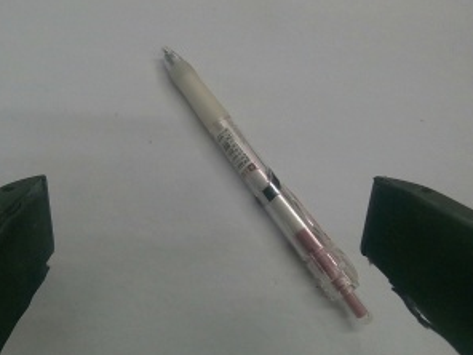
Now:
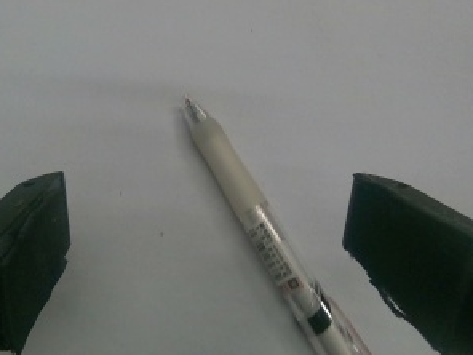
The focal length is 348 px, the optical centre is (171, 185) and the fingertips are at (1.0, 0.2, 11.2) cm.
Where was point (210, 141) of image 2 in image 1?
[183, 77]
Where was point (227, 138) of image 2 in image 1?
[198, 75]
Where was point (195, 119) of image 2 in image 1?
[171, 62]
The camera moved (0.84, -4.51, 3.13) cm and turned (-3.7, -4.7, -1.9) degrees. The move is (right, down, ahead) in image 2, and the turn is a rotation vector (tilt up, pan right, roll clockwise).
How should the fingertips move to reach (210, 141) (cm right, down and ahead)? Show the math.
In image 1: (183, 77)
Lens distortion: small
With the camera's turn undone = (183, 77) rotated by (3.7, 4.7, 1.9) degrees = (216, 52)
Disparity in y = 52 - 141 = -89 px
Pixels from centre = 52 - 185 = -133 px
Depth = (focal length * move down - pixels from centre * move ahead) / disparity = (348 * (-4.51) - (-133) * 3.13) / (-89) = (-1569.48 - (-416.29)) / (-89) = -1153.19 / (-89) = 13.0 cm
Right of the camera = (x - centre x) * depth / focal length = (210 - 171) * 13.0 / 348 = 1.5 cm
Down from the camera = (y - centre y) * depth / focal length = (141 - 185) * 13.0 / 348 = -1.6 cm
Offset = (right, down, depth) - fingertips = (1.5, -1.6, 13.0) - (1.0, 0.2, 11.2) = (0.5, -1.8, 1.8) cm
Between the fingers? no
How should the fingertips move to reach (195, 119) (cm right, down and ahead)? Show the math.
In image 1: (171, 62)
Lens distortion: small
With the camera's turn undone = (171, 62) rotated by (3.7, 4.7, 1.9) degrees = (205, 36)
Disparity in y = 36 - 119 = -83 px
Pixels from centre = 36 - 185 = -149 px
Depth = (focal length * move down - pixels from centre * move ahead) / disparity = (348 * (-4.51) - (-149) * 3.13) / (-83) = (-1569.48 - (-466.37)) / (-83) = -1103.11 / (-83) = 13.3 cm
Right of the camera = (x - centre x) * depth / focal length = (195 - 171) * 13.3 / 348 = 0.9 cm
Down from the camera = (y - centre y) * depth / focal length = (119 - 185) * 13.3 / 348 = -2.5 cm
Offset = (right, down, depth) - fingertips = (0.9, -2.5, 13.3) - (1.0, 0.2, 11.2) = (-0.1, -2.7, 2.1) cm
Between the fingers? no
